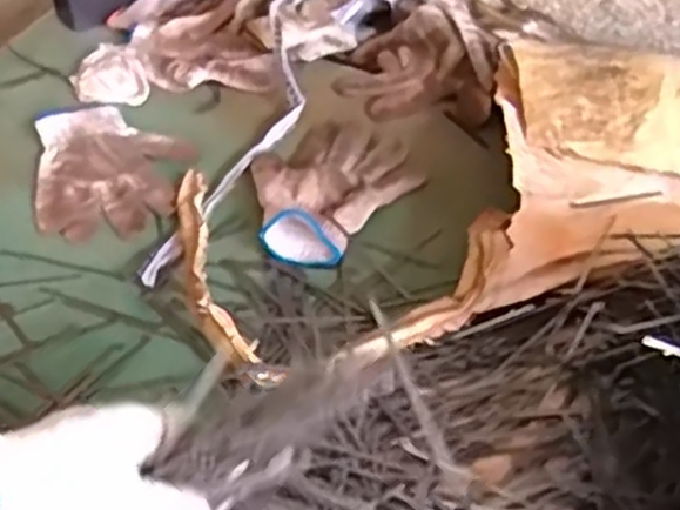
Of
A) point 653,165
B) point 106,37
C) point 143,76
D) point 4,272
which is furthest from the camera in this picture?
point 106,37

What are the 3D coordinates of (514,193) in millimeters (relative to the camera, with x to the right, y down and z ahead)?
(134, -47, 677)

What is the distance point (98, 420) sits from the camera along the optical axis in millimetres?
397

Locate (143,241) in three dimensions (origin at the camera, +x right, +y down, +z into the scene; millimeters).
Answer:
(-161, -11, 713)

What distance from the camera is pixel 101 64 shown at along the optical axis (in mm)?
888

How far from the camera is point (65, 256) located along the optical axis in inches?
27.56

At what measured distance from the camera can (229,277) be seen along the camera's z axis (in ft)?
2.247

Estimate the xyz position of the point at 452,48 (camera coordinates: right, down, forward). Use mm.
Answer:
(111, -203, 866)

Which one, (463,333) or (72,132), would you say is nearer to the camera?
(463,333)

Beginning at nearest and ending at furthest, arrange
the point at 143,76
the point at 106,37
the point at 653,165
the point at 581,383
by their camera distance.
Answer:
the point at 581,383, the point at 653,165, the point at 143,76, the point at 106,37

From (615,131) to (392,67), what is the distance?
243 millimetres

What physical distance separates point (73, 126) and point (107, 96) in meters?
0.064

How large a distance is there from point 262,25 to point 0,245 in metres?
0.359

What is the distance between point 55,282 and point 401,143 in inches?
12.80

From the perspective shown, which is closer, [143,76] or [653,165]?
[653,165]

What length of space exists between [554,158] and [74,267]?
0.410 m

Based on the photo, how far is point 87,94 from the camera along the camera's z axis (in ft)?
2.810

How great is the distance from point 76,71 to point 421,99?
0.358 metres

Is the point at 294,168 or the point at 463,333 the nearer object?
the point at 463,333

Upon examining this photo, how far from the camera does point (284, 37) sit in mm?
865

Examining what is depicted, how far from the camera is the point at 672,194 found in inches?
30.65

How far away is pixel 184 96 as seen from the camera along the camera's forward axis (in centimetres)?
86.9

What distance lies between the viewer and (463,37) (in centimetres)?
85.5
